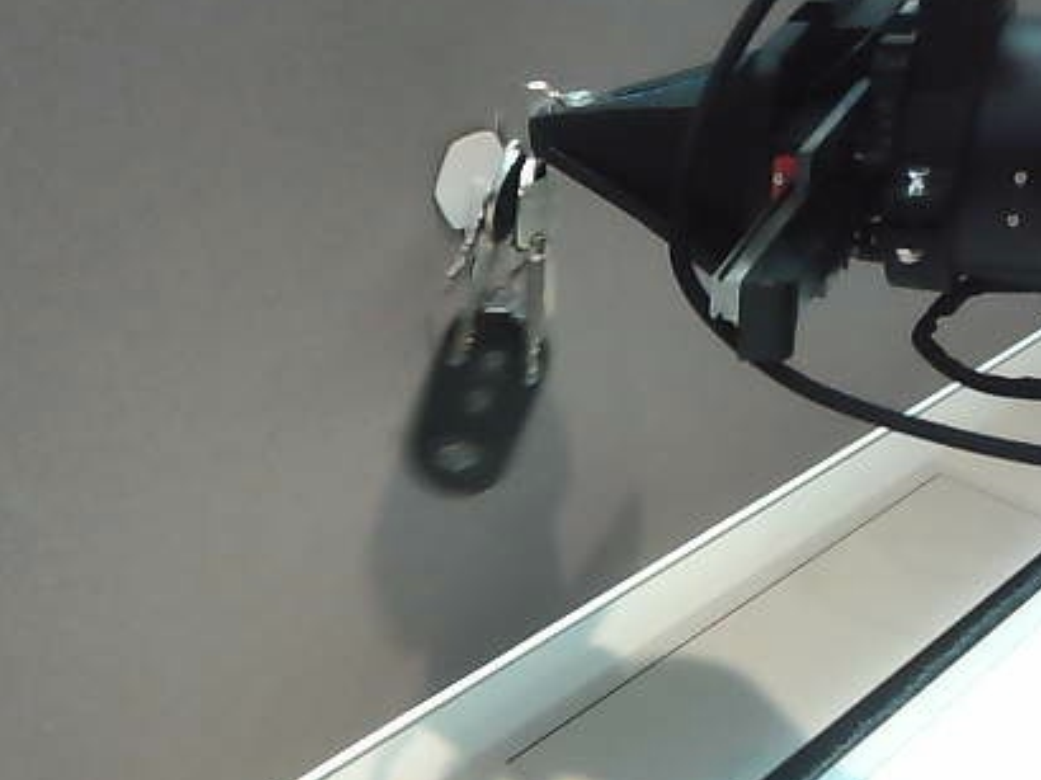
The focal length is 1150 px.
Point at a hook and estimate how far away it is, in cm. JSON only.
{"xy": [465, 179], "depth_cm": 37.6}
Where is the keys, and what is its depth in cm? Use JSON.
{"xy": [486, 356], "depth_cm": 42.5}
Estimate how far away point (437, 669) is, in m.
0.501
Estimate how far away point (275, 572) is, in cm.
40.5
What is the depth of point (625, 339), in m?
0.479
